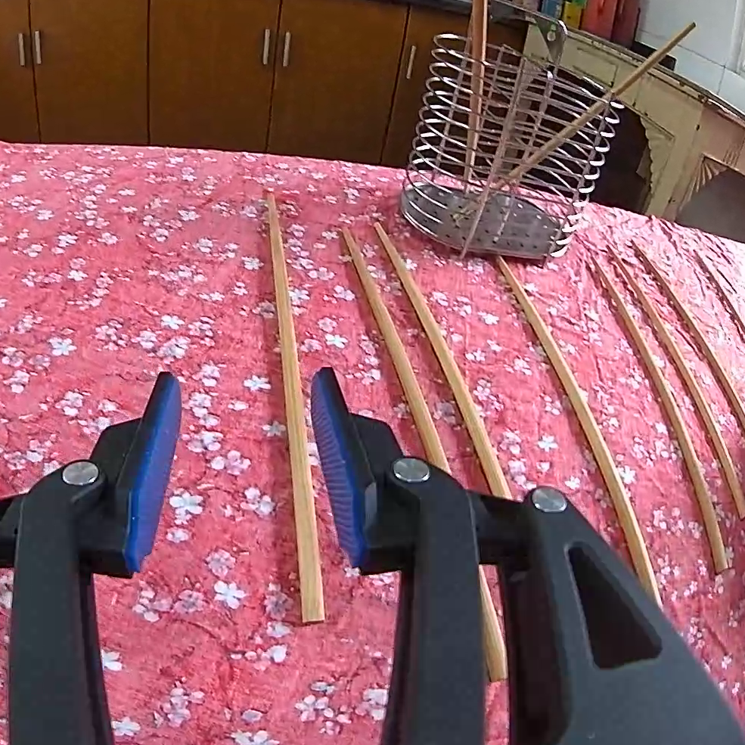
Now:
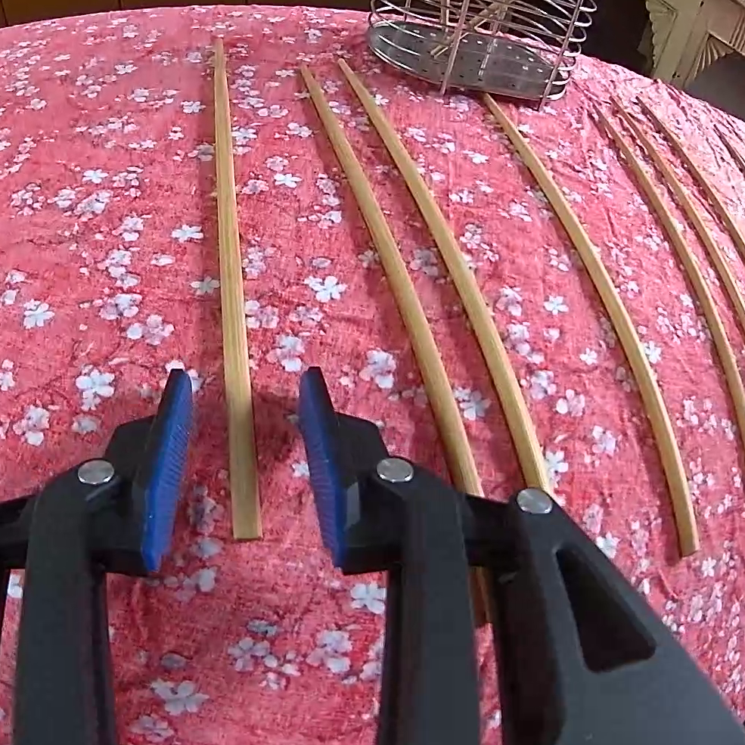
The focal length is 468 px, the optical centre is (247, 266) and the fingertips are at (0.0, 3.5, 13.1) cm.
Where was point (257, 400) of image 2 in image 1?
[318, 520]
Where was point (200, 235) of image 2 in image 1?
[268, 386]
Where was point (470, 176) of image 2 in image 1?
[483, 336]
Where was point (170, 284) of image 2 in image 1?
[245, 426]
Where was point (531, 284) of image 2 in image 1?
[528, 427]
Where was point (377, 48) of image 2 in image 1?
[407, 212]
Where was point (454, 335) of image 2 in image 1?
[466, 470]
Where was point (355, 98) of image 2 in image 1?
[389, 263]
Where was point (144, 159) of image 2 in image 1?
[214, 311]
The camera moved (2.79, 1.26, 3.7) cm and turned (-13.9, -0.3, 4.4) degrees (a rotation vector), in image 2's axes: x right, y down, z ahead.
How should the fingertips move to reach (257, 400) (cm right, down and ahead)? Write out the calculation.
Match in image 1: (318, 520)
Lens distortion: too large to triangulate
Depth: about 12.4 cm
Right of the camera = (x - centre x) * depth / focal length = (257 - 247) * 12.4 / 468 = 0.3 cm
Down from the camera = (y - centre y) * depth / focal length = (400 - 266) * 12.4 / 468 = 3.6 cm
From the fingertips = (right, down, depth) - fingertips = (0.3, 3.6, 12.4) - (0.0, 3.5, 13.1) = (0.3, 0.1, -0.7) cm
Between the fingers? yes
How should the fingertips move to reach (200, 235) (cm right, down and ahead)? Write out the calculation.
Match in image 1: (268, 386)
Lens distortion: small
Corrected for the turn = (268, 386) rotated by (13.9, 0.3, -4.4) degrees = (274, 268)
Shift in x = 274 - 200 = 74 px
Pixels from centre = 274 - 247 = 27 px
Depth = (focal length * move right - pixels from centre * move ahead) / shift = (468 * 2.79 - 27 * 3.7) / 74 = (1305.72 - 99.9) / 74 = 1205.82 / 74 = 16.3 cm
Right of the camera = (x - centre x) * depth / focal length = (200 - 247) * 16.3 / 468 = -1.6 cm
Down from the camera = (y - centre y) * depth / focal length = (235 - 266) * 16.3 / 468 = -1.1 cm
From the fingertips = (right, down, depth) - fingertips = (-1.6, -1.1, 16.3) - (0.0, 3.5, 13.1) = (-1.6, -4.6, 3.2) cm
Between the fingers? no
